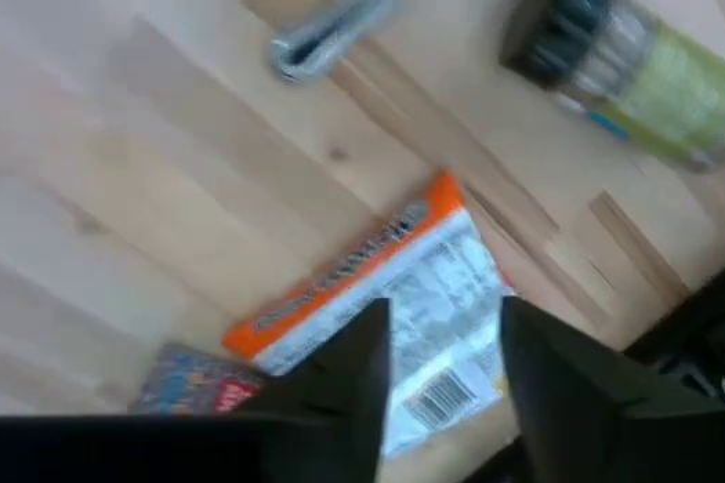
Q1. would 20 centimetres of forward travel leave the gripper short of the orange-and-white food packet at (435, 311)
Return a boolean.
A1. False

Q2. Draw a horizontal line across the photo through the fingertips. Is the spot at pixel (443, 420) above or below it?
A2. In the photo, the spot at pixel (443, 420) is below the fingertips.

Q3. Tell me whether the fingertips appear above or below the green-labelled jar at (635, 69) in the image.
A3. In the image, the fingertips are below the green-labelled jar at (635, 69).

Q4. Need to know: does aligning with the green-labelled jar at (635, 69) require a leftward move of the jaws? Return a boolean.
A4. False

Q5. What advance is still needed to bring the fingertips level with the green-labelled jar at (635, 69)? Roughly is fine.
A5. 9 centimetres more.

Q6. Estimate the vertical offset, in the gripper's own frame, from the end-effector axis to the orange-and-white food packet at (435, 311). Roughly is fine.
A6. Go 5 centimetres down.

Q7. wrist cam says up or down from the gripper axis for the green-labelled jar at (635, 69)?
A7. Move up in the image.

